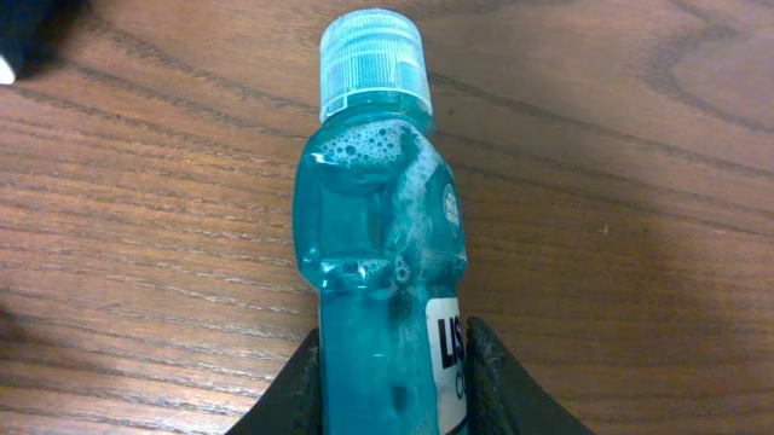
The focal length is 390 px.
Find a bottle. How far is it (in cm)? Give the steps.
Pixel: (377, 219)
Endpoints: (294, 236), (460, 216)
Span in pixels = sqrt((460 - 294)^2 + (236 - 216)^2) = 167 px
Real span: about 3.8 cm
Depth = focal length * real span / span in pixels = 390 * 3.8 / 167 = 8.9 cm
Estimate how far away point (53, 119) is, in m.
0.134
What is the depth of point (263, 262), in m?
0.134
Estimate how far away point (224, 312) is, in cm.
12.9
